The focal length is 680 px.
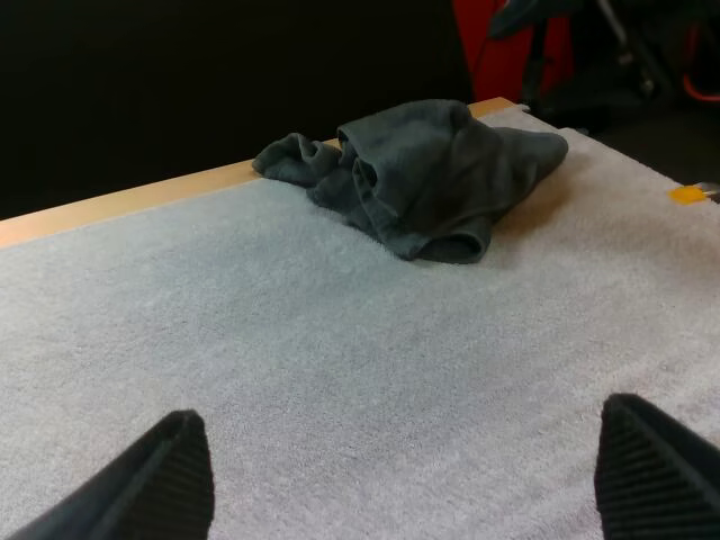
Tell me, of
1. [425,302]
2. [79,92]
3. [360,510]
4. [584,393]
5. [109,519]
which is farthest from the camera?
[79,92]

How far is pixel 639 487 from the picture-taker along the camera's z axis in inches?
3.54

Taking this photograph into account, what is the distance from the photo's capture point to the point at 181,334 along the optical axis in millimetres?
576

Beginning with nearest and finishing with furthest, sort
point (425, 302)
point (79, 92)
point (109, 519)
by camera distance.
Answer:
point (109, 519) < point (425, 302) < point (79, 92)

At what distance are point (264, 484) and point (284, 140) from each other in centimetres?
43.5

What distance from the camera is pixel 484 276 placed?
641 millimetres

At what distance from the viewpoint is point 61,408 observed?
50.8cm

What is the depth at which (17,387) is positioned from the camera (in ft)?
1.724

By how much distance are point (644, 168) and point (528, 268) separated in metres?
0.271

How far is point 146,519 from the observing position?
0.079 meters

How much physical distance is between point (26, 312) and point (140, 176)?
0.281 metres

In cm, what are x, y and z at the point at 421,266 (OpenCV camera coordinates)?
(4.4, -1.5, 65.3)

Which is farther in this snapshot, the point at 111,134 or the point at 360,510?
the point at 111,134

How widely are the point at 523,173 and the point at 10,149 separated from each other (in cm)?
57.1

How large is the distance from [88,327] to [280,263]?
17.8 cm

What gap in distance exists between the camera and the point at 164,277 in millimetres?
641

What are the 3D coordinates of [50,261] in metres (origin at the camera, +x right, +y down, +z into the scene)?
(-0.311, -0.019, 0.661)

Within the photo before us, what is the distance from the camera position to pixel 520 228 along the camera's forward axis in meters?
0.708

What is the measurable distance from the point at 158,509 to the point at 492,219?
64.2 cm

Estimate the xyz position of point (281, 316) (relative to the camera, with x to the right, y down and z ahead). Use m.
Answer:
(-0.081, 0.030, 0.593)

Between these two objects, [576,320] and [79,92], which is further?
[79,92]

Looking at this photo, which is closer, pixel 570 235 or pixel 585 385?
pixel 585 385

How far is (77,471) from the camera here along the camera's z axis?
462 mm
